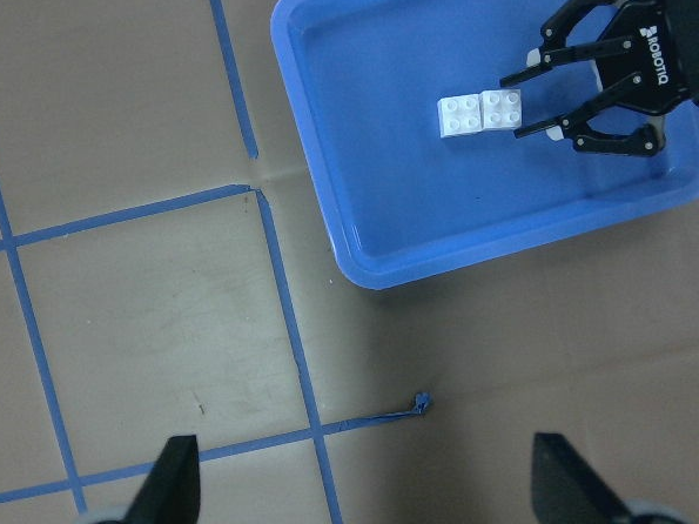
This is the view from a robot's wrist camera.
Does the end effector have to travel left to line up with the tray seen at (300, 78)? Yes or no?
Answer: yes
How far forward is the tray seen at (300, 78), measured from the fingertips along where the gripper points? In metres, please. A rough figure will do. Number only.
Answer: 0.32
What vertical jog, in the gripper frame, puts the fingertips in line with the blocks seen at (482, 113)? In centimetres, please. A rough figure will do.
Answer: up 13
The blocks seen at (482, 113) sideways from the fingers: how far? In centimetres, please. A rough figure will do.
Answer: right 12
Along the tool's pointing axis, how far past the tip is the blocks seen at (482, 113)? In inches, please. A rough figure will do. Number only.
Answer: 13
